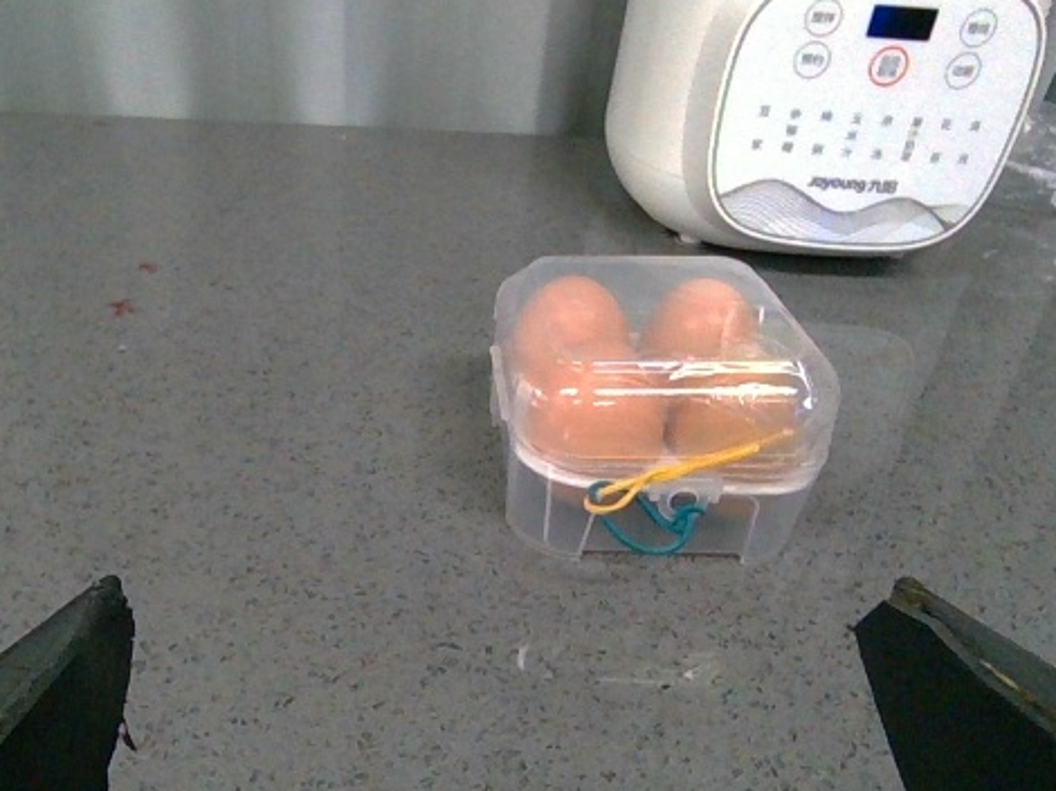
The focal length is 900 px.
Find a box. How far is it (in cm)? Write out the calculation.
Position in the image: (666, 398)
Endpoints: (493, 408), (836, 408)
Size in the image = 836 - 493 = 343 px
True size: about 10.2 cm
Distance from the camera = focal length * true size / size in the image = 900 * 10.2 / 343 = 26.8 cm
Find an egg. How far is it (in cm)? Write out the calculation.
Position in the image: (594, 410)
Endpoints: (532, 399), (664, 404)
Size in the image = sqrt((664 - 532)^2 + (404 - 399)^2) = 132 px
True size: about 3.9 cm
Distance from the camera = focal length * true size / size in the image = 900 * 3.9 / 132 = 26.6 cm
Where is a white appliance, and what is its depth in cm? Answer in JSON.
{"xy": [834, 32], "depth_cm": 41.8}
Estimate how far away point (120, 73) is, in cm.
68.6
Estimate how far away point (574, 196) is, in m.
0.591
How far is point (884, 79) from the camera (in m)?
0.427
